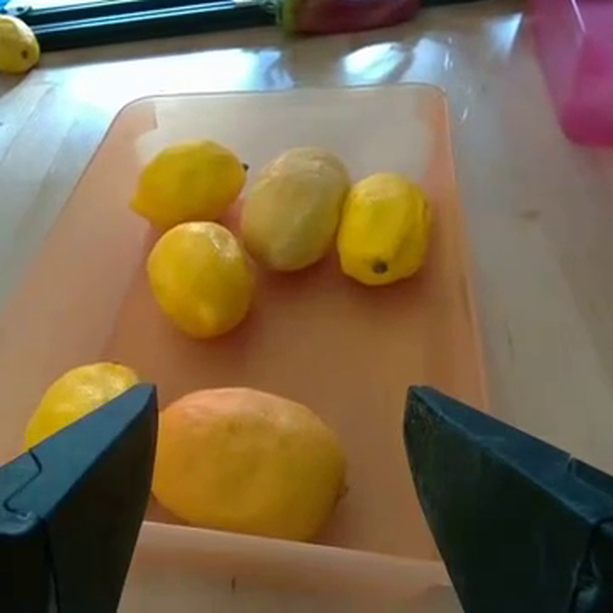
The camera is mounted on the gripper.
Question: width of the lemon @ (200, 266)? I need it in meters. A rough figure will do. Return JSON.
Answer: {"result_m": 0.05}

